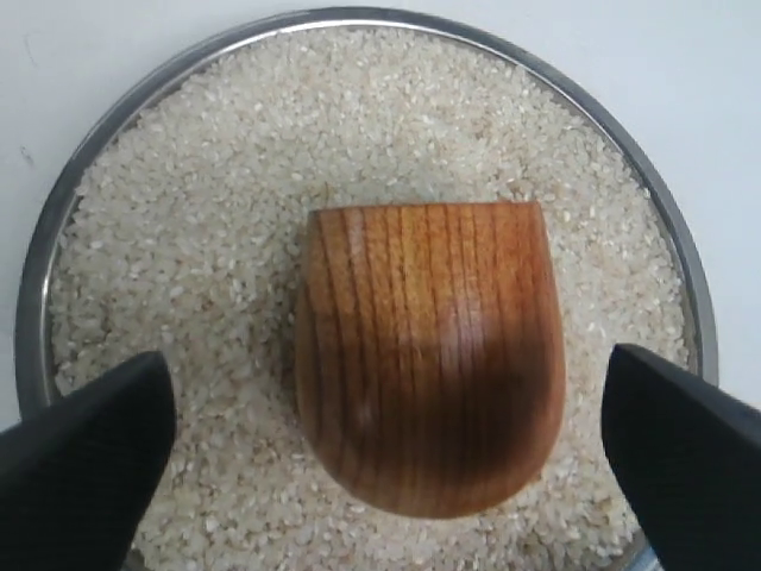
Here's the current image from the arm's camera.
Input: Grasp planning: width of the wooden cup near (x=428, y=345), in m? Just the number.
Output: 0.067
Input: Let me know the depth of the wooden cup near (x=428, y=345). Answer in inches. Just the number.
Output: 5.1
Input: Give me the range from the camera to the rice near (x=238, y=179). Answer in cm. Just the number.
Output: 19.5
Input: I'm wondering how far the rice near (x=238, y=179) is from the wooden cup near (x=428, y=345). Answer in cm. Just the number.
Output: 9.9
